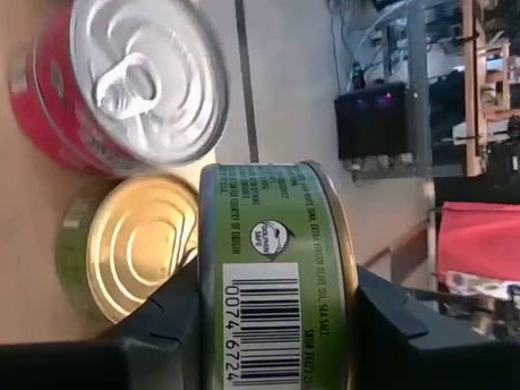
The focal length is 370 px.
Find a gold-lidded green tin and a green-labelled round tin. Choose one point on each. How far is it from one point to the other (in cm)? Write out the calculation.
Gold-lidded green tin: at (135, 255), depth ≈ 18.7 cm
Green-labelled round tin: at (278, 282), depth ≈ 7.7 cm
Difference in the image plane ≈ 6.1 cm
Depth difference = 18.7 − 7.7 = 11.0 cm
Straight-line distance = √(difference in the image plane² + depth difference²) = √(6.1² + 11.0²) = 12.6 cm
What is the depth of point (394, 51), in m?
2.70
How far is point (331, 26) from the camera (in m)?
2.58
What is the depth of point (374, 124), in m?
2.50
